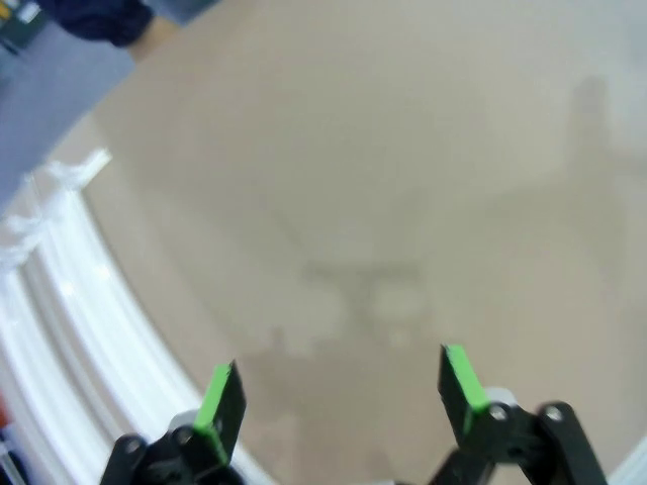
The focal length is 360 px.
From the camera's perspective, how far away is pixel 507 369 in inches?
9.30

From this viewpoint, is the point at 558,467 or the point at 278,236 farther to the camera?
the point at 278,236

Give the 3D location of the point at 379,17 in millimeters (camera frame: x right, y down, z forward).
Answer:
(45, -221, 279)

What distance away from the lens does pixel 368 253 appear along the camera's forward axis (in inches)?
10.06

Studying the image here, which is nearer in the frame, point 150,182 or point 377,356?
point 377,356

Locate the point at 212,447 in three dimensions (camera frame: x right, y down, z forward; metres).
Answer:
(-0.035, 0.055, 0.096)

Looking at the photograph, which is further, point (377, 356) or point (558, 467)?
point (377, 356)

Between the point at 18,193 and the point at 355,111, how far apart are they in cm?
37.0

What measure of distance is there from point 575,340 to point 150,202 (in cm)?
35.8

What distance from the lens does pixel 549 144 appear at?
0.825ft

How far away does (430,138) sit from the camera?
26.1 centimetres

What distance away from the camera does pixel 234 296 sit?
0.855 feet

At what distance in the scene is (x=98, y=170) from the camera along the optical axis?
0.941 feet

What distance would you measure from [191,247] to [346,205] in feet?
0.401

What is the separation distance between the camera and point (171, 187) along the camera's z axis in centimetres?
27.6

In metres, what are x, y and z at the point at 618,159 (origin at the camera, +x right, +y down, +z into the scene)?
(0.255, -0.091, 0.244)

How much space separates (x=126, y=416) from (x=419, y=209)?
0.941 feet

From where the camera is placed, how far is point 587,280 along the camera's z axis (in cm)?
23.7

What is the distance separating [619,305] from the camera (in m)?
0.231

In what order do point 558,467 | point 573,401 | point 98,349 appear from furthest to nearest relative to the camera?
point 98,349 → point 573,401 → point 558,467

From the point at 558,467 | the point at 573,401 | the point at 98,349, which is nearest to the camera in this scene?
the point at 558,467

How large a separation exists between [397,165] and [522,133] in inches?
4.30

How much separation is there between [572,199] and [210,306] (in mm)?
295
